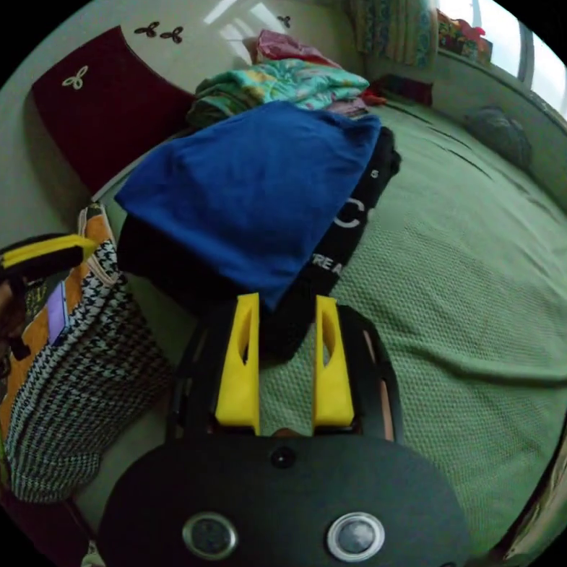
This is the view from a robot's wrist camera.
Taking depth into account, pixel [134, 390] and pixel [448, 413] are 95 cm apart.
As for pixel [134, 390] and pixel [448, 413], the farther away is pixel [134, 390].
Pixel [266, 404] appears at a camera distance of 25 cm.
Pixel [270, 333] has a depth from the camera of 25 cm.
The z-distance from the camera to pixel [421, 426] is 18 cm.
Of pixel [406, 338] and pixel [439, 223], the one nearer the lens is pixel [406, 338].
Straight-line distance, pixel [439, 223] to pixel [421, 426]: 37 cm.
